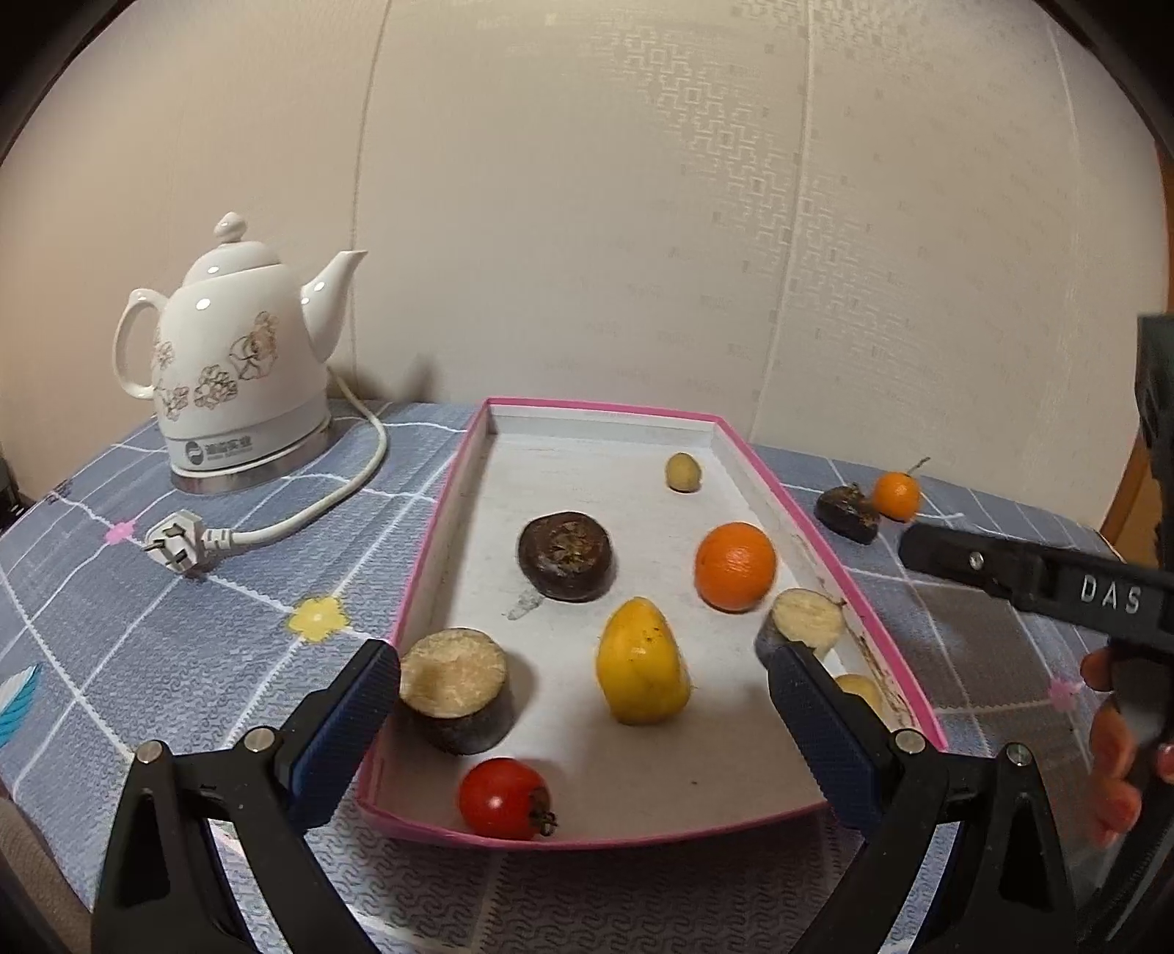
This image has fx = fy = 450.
Question: If the photo is revealed on screen with an upward wipe, which of the white floral kettle or the dark brown round fruit @ (564, 551) shows up first?
Answer: the dark brown round fruit

Question: Treated as a south-up map, would the yellow fruit @ (642, 674) lie to the south of the white floral kettle?
Answer: no

Question: If the yellow fruit @ (642, 674) and the small tan fruit @ (682, 472) were slid sideways until both sat on one line of sight from the camera, which would be hidden behind the other, the yellow fruit @ (642, 674) or the small tan fruit @ (682, 472)?
Answer: the small tan fruit

Question: To move the white floral kettle toward the middle of the image, do I slide it right or left?
Answer: right

Question: Tapping the white floral kettle on its left edge sends it which way, toward the centre or away from the centre of the image?
Answer: toward the centre

Question: If the red tomato @ (503, 800) and the small tan fruit @ (682, 472) were accidentally swapped, on which side of the red tomato @ (503, 800) would the small tan fruit @ (682, 472) then be, left or right?
Answer: left

